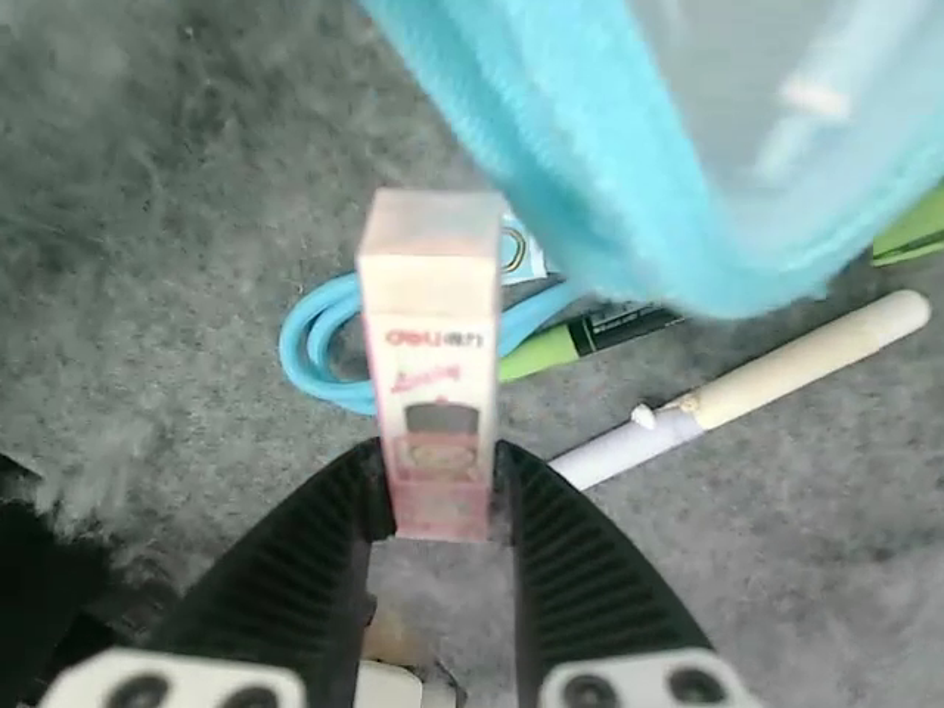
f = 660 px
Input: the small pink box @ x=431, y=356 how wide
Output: Around 2.0 cm across.
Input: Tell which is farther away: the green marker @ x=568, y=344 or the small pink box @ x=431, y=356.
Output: The more distant is the green marker.
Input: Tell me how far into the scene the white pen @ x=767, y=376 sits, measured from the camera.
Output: Depth: 18.4 cm.
